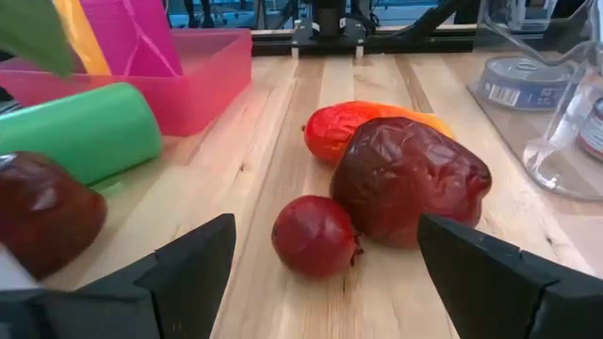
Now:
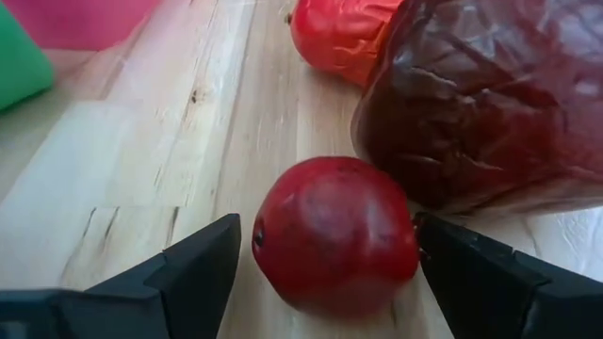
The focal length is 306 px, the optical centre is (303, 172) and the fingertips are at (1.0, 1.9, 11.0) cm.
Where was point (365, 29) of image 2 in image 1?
[342, 137]
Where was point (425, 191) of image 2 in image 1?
[361, 223]
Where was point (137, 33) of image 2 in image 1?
[209, 127]
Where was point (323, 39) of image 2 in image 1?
[321, 141]
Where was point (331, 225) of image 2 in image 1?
[308, 221]
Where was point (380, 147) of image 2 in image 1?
[339, 195]
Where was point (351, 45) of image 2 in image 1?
[335, 145]
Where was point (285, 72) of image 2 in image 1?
[298, 158]
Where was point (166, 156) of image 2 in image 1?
[222, 200]
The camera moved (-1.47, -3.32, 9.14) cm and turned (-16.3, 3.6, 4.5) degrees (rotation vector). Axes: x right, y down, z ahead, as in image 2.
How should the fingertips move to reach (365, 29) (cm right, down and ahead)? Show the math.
Same point in image 1: (342, 137)
Lens distortion: small
Without the rotation = (342, 137) rotated by (16.3, -3.6, -4.5) degrees = (318, 41)
Disparity in x = 318 − 365 = -47 px
Pixels from centre = 318 − 303 = 15 px
Depth = (focal length × move right − pixels from centre × move ahead) / disparity = (306 × (-1.47) − 15 × 9.14) / (-47) = (-449.82 − 137.1) / (-47) = -586.92 / (-47) = 12.5 cm
Right of the camera = (x − centre x) × depth / focal length = (365 − 303) × 12.5 / 306 = 2.5 cm
Down from the camera = (y − centre y) × depth / focal length = (29 − 172) × 12.5 / 306 = -5.8 cm
From the fingertips = (right, down, depth) − fingertips = (2.5, -5.8, 12.5) − (1.0, 1.9, 11.0) = (1.5, -7.7, 1.5) cm
Between the fingers? no
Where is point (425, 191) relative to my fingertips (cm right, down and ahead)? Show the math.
Same point in image 1: (361, 223)
Lens distortion: small
Without the rotation = (361, 223) rotated by (16.3, -3.6, -4.5) degrees = (341, 131)
Disparity in x = 341 − 425 = -84 px
Pixels from centre = 341 − 303 = 38 px
Depth = (focal length × move right − pixels from centre × move ahead) / disparity = (306 × (-1.47) − 38 × 9.14) / (-84) = (-449.82 − 347.32) / (-84) = -797.14 / (-84) = 9.5 cm
Right of the camera = (x − centre x) × depth / focal length = (425 − 303) × 9.5 / 306 = 3.8 cm
Down from the camera = (y − centre y) × depth / focal length = (191 − 172) × 9.5 / 306 = 0.6 cm
From the fingertips = (right, down, depth) − fingertips = (3.8, 0.6, 9.5) − (1.0, 1.9, 11.0) = (2.8, -1.3, -1.5) cm
Between the fingers? maybe
